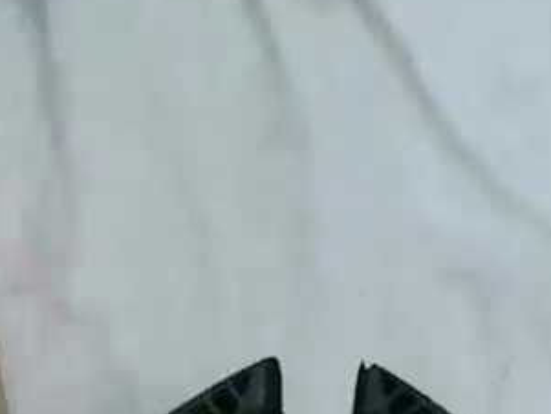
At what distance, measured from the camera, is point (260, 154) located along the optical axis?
0.724 ft

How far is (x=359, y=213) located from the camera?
0.683 feet

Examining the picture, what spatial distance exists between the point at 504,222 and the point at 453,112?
0.117ft

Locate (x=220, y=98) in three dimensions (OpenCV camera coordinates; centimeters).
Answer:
(-1.5, -2.9, 23.1)

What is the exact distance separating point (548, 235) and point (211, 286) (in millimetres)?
84

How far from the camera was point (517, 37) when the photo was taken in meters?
0.233

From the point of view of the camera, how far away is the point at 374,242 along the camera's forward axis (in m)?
0.203

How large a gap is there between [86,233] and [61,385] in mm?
40

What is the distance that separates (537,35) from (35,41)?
0.462 ft

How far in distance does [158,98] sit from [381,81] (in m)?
0.061

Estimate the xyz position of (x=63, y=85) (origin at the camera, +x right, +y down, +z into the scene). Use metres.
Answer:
(-0.058, -0.033, 0.238)

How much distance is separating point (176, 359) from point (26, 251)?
0.050 metres

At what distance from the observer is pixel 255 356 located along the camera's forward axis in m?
0.194

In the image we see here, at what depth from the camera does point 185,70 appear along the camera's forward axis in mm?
236

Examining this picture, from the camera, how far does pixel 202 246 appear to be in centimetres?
20.9

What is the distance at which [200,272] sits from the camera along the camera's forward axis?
20.6 centimetres

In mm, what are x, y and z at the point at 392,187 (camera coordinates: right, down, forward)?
(30, -5, 210)

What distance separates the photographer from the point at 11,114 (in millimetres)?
234
